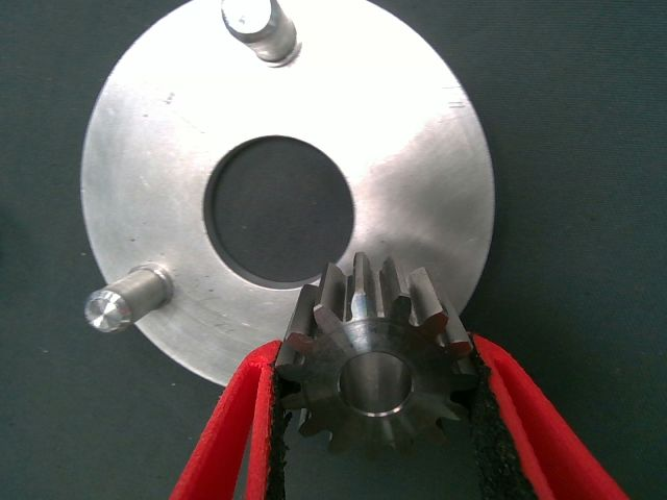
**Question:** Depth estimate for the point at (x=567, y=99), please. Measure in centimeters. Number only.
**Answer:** 12.0

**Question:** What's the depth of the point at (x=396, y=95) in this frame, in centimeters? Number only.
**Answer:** 11.7

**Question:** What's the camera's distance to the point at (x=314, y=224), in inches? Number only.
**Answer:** 5.3

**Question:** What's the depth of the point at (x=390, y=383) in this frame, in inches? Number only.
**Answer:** 3.2

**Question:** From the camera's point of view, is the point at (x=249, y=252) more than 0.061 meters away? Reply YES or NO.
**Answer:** YES

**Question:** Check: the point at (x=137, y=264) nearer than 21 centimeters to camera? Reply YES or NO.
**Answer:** YES

